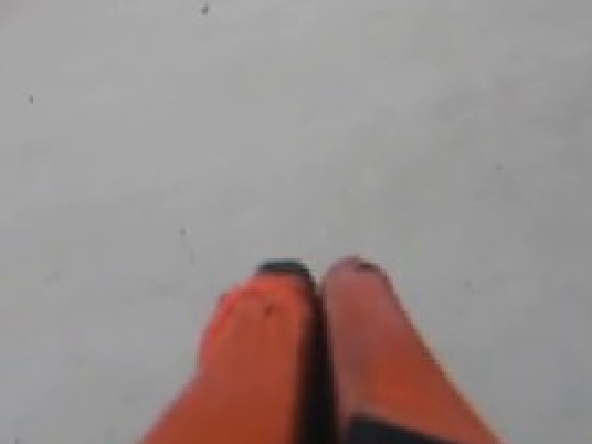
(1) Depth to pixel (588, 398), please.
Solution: 14.7 in
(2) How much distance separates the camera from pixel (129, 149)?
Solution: 17.5 in
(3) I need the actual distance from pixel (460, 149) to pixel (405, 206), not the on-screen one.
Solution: 1.3 in
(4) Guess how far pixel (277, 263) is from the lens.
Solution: 16.1 in
